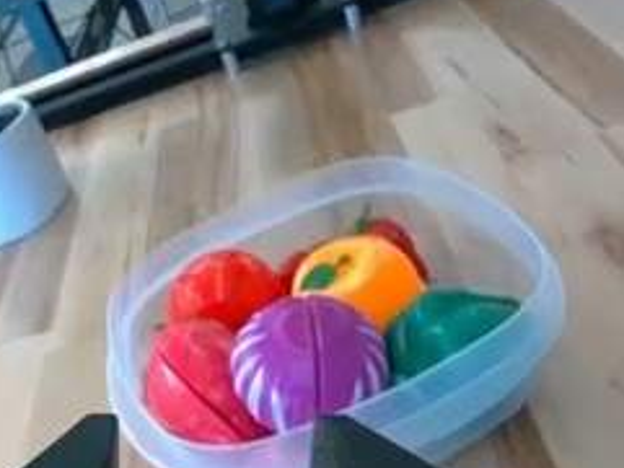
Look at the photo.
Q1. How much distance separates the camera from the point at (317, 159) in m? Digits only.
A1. 0.545

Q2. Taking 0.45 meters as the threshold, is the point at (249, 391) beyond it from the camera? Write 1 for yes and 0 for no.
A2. 0

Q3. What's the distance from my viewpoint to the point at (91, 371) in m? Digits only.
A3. 0.419

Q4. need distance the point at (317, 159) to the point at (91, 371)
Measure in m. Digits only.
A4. 0.207

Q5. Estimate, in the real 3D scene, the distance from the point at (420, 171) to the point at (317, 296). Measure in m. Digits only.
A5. 0.099

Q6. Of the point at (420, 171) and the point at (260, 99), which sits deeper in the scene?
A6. point at (260, 99)

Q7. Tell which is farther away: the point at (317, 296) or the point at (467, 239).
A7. point at (467, 239)

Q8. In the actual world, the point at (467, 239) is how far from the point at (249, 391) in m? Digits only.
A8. 0.150

